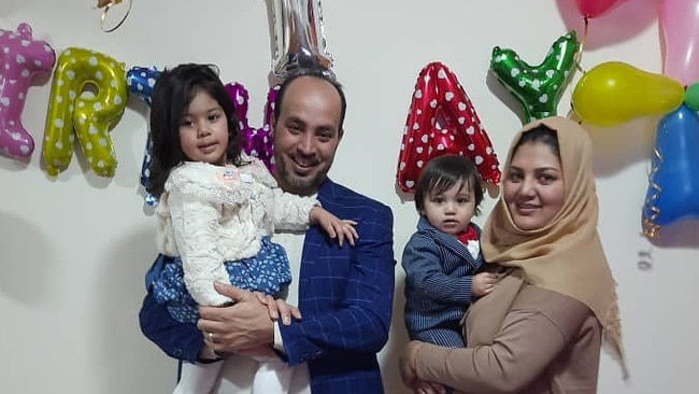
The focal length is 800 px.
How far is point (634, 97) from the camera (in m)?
2.20
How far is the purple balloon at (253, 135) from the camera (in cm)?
228.7
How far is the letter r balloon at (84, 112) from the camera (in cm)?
230.1
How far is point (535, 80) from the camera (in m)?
2.33
